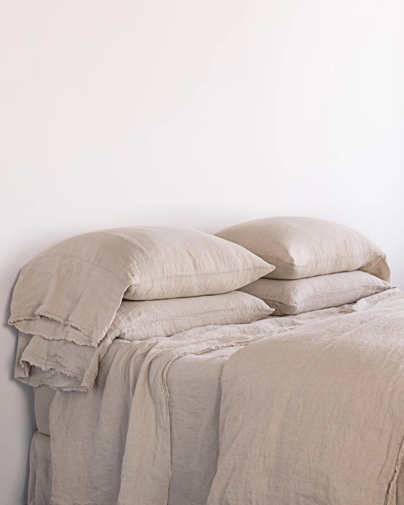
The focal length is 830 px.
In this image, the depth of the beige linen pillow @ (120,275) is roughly 83.5 inches.
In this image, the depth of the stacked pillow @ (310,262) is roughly 102.7 inches.
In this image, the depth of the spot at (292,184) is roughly 129.9 inches.
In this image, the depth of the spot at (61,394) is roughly 86.2 inches.
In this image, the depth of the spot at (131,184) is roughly 103.4 inches.
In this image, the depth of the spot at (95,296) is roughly 83.8 inches.
